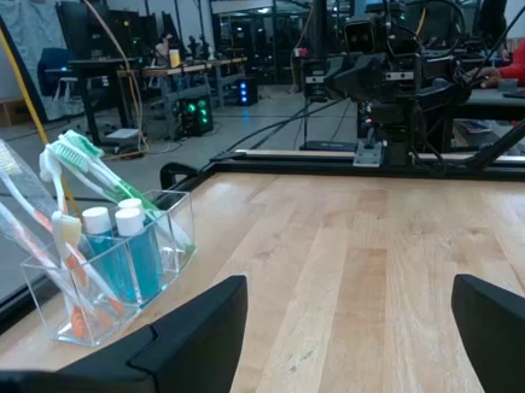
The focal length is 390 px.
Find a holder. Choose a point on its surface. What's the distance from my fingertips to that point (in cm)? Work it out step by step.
Where the fingertips would meet: pixel (347, 287), depth: about 11.0 cm
Holder: pixel (97, 293), depth: about 34.7 cm
Ahead = object depth - fingertip depth = 34.7 - 11.0 = 23.7 cm
Right of the fingertips: about -20.1 cm
Down from the fingertips: about 4.7 cm
Distance = sqrt(ahead^2 + right^2 + down^2) = sqrt(23.7^2 + (-20.1)^2 + 4.7^2) = 31.4 cm
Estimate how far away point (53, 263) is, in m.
0.332
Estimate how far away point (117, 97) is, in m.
4.382
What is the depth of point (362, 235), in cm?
52.0
